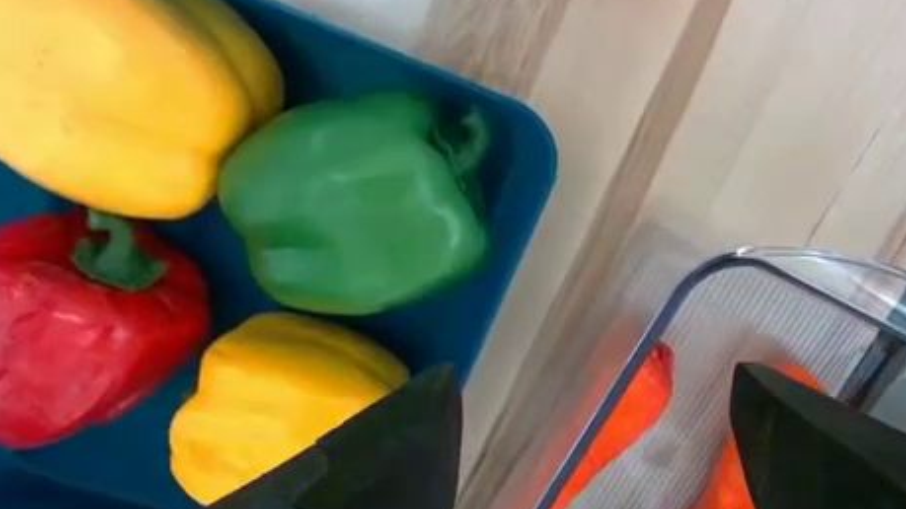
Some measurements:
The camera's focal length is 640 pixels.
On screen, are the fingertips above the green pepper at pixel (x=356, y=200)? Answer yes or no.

No.

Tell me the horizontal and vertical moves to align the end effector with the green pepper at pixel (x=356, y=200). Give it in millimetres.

Just 65 mm to the left and 14 mm up.

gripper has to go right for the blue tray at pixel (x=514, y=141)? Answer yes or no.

No.

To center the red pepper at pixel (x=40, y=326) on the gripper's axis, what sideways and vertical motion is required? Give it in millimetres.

The sideways and vertical offset from the gripper's axis to the red pepper at pixel (x=40, y=326) is 169 mm to the left and 26 mm down.

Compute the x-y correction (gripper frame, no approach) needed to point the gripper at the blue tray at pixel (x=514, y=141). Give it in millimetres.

The sideways and vertical offset from the gripper's axis to the blue tray at pixel (x=514, y=141) is 19 mm to the left and 27 mm up.

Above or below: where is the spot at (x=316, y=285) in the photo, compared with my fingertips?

The spot at (x=316, y=285) appears above the fingertips in the photo.

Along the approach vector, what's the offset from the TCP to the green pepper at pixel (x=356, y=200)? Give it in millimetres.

About 92 mm along the axis.

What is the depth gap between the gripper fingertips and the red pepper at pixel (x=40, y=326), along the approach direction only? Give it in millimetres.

Roughly 88 mm.

